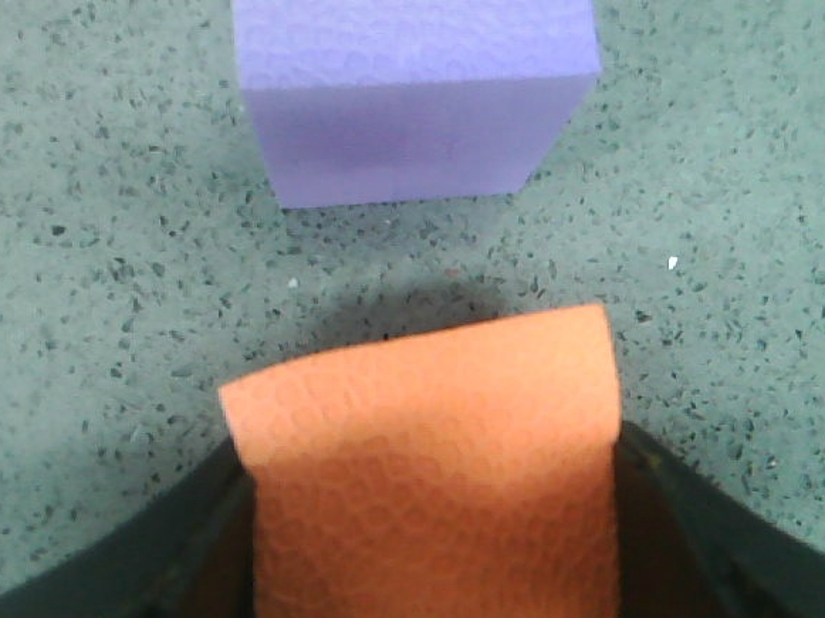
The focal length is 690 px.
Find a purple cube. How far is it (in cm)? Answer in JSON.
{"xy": [382, 100], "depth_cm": 11.9}
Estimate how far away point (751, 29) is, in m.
0.193
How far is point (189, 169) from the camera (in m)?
0.169
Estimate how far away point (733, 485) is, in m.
0.169
